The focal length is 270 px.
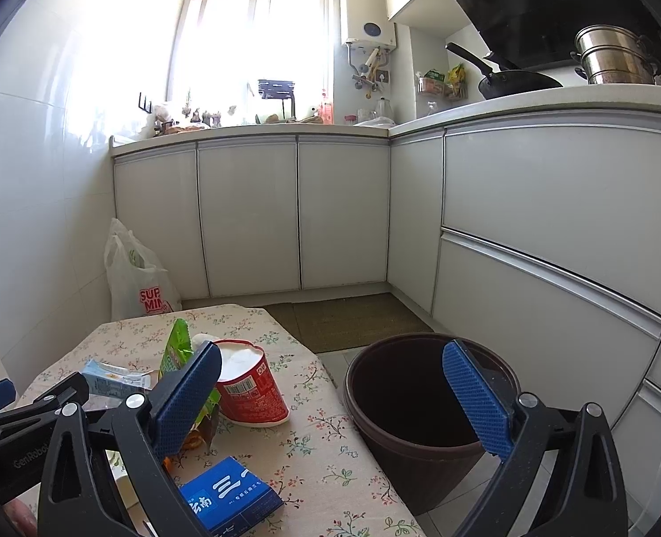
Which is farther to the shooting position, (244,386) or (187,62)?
(187,62)

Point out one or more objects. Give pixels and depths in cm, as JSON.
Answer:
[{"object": "white cabinets", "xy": [343, 218], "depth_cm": 113.3}, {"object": "dark brown round plastic bin", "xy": [422, 422], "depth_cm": 48.2}]

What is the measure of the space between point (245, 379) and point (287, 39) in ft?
6.495

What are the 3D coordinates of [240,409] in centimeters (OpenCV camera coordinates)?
(-10.7, 16.7, 28.0)

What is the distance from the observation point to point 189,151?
35.15 inches

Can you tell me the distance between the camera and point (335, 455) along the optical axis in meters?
0.258

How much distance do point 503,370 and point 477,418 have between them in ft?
1.192

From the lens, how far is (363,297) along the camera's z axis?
4.192 ft

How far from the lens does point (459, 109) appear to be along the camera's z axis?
1.974ft

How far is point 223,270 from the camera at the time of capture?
1072 mm

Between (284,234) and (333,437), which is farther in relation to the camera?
(284,234)

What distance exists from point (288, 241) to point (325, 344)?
1.455 ft

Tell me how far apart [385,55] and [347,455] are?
1974mm

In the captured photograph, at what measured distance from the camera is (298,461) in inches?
9.82

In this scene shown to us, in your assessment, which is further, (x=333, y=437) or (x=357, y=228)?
(x=357, y=228)

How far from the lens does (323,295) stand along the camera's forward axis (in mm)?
1232

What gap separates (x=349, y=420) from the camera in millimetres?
313

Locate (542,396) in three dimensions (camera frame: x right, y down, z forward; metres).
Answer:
(0.479, 0.293, 0.427)
